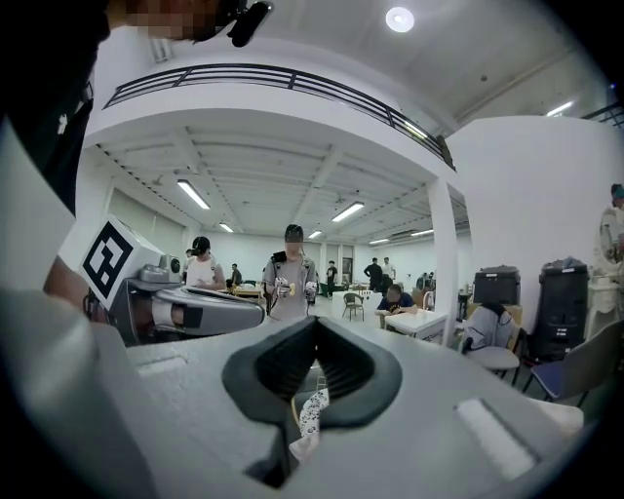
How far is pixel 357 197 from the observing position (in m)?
2.939

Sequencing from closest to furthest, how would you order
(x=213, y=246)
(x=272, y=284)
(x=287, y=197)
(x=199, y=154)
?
(x=272, y=284)
(x=199, y=154)
(x=287, y=197)
(x=213, y=246)

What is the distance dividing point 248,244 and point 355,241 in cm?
405.6

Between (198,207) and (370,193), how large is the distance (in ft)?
14.104

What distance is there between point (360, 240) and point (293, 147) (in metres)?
4.509

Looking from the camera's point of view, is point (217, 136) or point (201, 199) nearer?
point (217, 136)

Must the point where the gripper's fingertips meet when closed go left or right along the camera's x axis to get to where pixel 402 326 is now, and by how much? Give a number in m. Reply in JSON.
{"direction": "right", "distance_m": 0.941}

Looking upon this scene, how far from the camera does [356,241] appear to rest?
5.582m

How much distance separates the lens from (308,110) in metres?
1.067

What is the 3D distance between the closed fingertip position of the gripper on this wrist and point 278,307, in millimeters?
1358

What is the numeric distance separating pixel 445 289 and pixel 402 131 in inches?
96.90

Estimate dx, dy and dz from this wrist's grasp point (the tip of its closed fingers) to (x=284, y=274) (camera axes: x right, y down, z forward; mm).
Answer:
(-290, 233, 1258)

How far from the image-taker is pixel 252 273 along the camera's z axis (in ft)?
16.447

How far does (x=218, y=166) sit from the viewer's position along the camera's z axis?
1891 mm

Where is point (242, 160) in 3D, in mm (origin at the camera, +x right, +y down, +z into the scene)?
(-1063, -1225, 1836)

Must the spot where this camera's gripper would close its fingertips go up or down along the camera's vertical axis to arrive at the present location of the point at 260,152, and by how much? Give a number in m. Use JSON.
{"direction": "up", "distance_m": 1.281}

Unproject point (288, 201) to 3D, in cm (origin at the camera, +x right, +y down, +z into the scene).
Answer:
(-61.2, -96.9, 318.4)

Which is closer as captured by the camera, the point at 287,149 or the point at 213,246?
the point at 287,149

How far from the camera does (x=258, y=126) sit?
110.9 cm

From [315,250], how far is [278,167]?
13.267ft

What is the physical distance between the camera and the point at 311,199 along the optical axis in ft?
8.980

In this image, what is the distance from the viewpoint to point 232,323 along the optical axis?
4.73 inches

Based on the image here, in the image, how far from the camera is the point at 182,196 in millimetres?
2655

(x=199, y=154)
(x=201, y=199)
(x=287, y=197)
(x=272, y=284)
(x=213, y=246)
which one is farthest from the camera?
(x=213, y=246)

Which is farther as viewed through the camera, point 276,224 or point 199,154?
point 276,224

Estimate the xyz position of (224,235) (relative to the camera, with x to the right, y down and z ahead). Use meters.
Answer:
(-3.359, -0.335, 4.927)

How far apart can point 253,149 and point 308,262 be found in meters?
1.618
